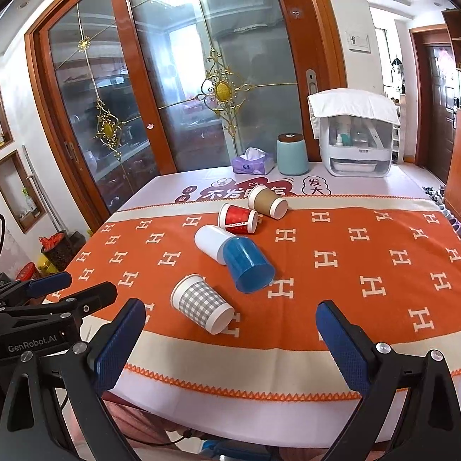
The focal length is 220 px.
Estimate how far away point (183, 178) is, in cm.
91.5
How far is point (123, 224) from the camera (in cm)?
70.3
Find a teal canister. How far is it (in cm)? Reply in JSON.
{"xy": [290, 149], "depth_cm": 67.2}
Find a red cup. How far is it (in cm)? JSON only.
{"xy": [239, 220], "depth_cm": 49.4}
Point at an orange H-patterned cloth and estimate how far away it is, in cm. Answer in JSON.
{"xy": [390, 261], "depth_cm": 36.1}
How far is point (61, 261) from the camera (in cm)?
127.6
